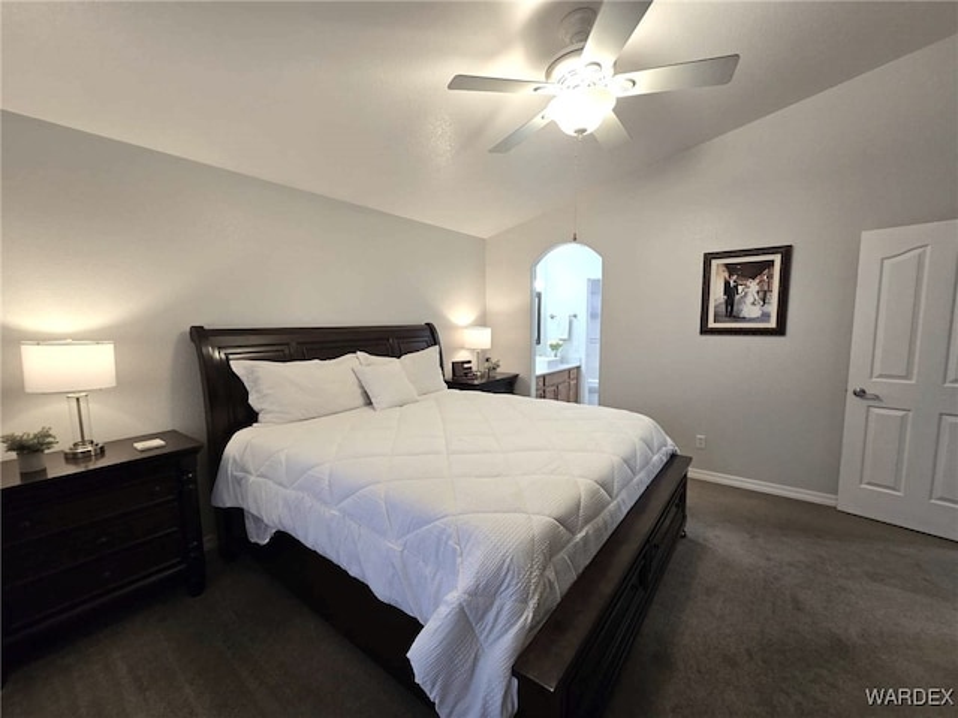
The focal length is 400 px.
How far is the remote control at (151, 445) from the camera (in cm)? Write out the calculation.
Edge pixels: (133, 447), (166, 441)
Real size across the line of sight ≈ 17.0 cm
Apparent size = √((166 − 133)² + (447 − 441)²) = 34 px
Distance = focal length × real size / apparent size = 400 × 17.0 / 34 = 200.0 cm
